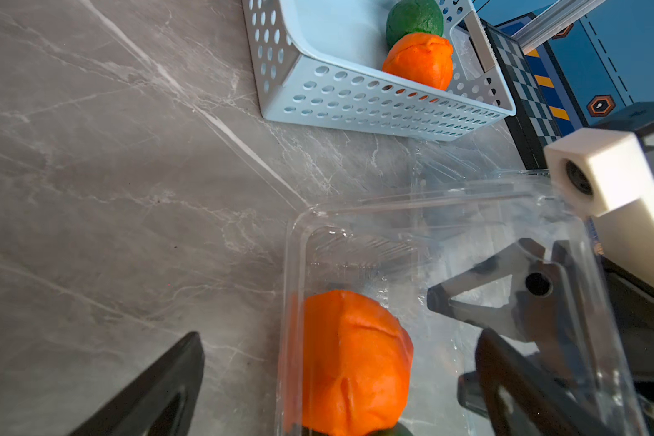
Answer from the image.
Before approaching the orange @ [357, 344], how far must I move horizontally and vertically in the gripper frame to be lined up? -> In the end effector's frame, pointing the fingers straight at the orange @ [357, 344] calls for a shift of 0.7 centimeters right and 4.3 centimeters down.
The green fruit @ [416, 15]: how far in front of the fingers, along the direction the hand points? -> In the gripper's forward direction, the gap from the tips to the green fruit @ [416, 15] measures 31.2 centimeters.
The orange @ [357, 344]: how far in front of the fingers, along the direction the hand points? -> In the gripper's forward direction, the gap from the tips to the orange @ [357, 344] measures 3.1 centimeters.
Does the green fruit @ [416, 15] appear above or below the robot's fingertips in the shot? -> In the shot, the green fruit @ [416, 15] is above the robot's fingertips.
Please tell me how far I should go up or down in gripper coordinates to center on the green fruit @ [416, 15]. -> The up/down move of the end effector in its own frame that lines it up with the green fruit @ [416, 15] is 10.8 centimeters up.
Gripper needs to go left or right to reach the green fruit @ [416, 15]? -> Relative to my fingers, the green fruit @ [416, 15] is on my right.
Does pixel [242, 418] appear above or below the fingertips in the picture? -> In the picture, pixel [242, 418] is below the fingertips.
